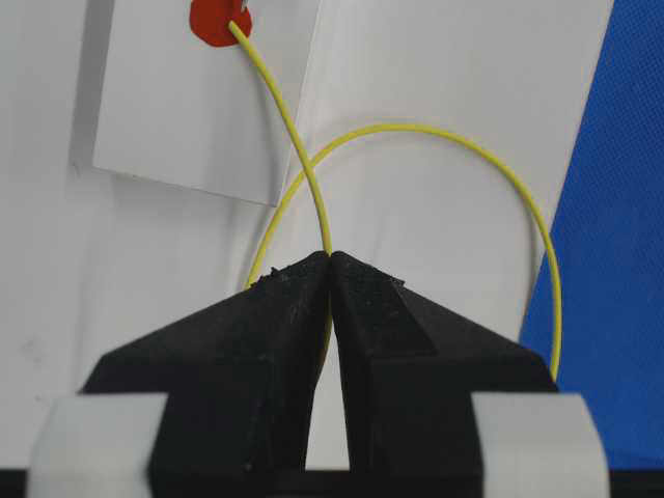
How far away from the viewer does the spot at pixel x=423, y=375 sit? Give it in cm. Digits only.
7

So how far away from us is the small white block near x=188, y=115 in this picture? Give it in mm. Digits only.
184

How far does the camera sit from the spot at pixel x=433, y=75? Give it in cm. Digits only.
20

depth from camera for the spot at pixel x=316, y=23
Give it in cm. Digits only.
18

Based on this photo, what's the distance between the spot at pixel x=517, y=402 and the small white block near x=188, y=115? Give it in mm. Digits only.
138

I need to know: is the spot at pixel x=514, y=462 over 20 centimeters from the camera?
no

